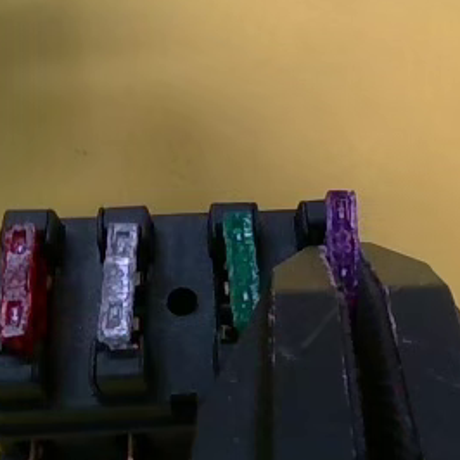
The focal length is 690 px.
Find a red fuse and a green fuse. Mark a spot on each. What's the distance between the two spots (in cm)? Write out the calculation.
Red fuse: at (23, 272), depth ≈ 10.9 cm
Green fuse: at (241, 263), depth ≈ 11.5 cm
Gap across the image ≈ 3.5 cm
Depth gap = 11.5 - 10.9 = 0.6 cm
Straight-line distance = √(gap across the image² + depth gap²) = √(3.5² + 0.6²) = 3.6 cm
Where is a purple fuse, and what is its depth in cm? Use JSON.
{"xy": [341, 237], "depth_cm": 10.4}
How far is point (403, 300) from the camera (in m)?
0.077
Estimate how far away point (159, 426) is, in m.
0.111
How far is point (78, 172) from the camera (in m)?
0.142
